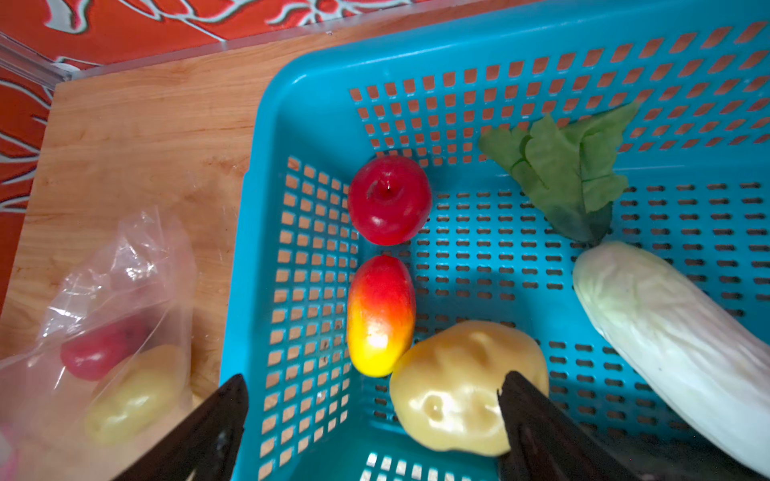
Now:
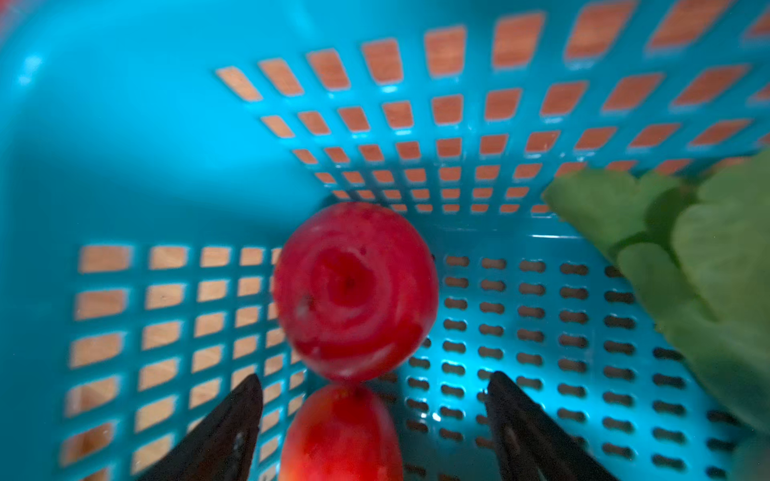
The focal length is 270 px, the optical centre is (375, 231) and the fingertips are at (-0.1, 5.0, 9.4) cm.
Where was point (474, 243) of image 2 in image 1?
[451, 184]
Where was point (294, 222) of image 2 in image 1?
[356, 169]
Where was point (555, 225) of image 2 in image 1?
[491, 167]
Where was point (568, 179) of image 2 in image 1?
[486, 134]
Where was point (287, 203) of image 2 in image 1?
[355, 158]
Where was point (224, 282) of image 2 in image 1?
[326, 192]
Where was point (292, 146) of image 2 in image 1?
[366, 123]
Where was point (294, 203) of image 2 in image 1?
[357, 159]
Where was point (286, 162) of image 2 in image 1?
[360, 132]
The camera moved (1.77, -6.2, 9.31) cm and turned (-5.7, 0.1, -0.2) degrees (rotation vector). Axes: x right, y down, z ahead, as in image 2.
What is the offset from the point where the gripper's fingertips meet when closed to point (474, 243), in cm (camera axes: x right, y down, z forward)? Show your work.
In image 1: (451, 184)
Lens distortion: small
Without the rotation = (451, 184) rotated by (5.7, -0.1, 0.2) degrees = (452, 156)
Shift in y = 156 − 243 = -87 px
Pixels from centre = 156 − 231 = -75 px
Depth = (focal length × move down − pixels from centre × move ahead) ÷ shift = (270 × (-6.2) − (-75) × 9.31) ÷ (-87) = (-1674 − (-698.25)) ÷ (-87) = -975.75 ÷ (-87) = 11.2 cm
Right of the camera = (x − centre x) × depth ÷ focal length = (474 − 375) × 11.2 ÷ 270 = 4.1 cm
Down from the camera = (y − centre y) × depth ÷ focal length = (243 − 231) × 11.2 ÷ 270 = 0.5 cm
From the fingertips = (right, down, depth) − fingertips = (4.1, 0.5, 11.2) − (-0.1, 5.0, 9.4) = (4.2, -4.5, 1.8) cm
Between the fingers? no
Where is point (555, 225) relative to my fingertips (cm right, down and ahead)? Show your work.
In image 1: (491, 167)
Lens distortion: small, but non-square pixels can throw off triangulation
Depth by eye ≈ 10.5 cm
Right of the camera = (x − centre x) × depth ÷ focal length = (555 − 375) × 10.5 ÷ 270 = 7.0 cm
Down from the camera = (y − centre y) × depth ÷ focal length = (225 − 231) × 10.5 ÷ 270 = -0.2 cm
From the fingertips = (right, down, depth) − fingertips = (7.0, -0.2, 10.5) − (-0.1, 5.0, 9.4) = (7.1, -5.2, 1.1) cm
Between the fingers? no
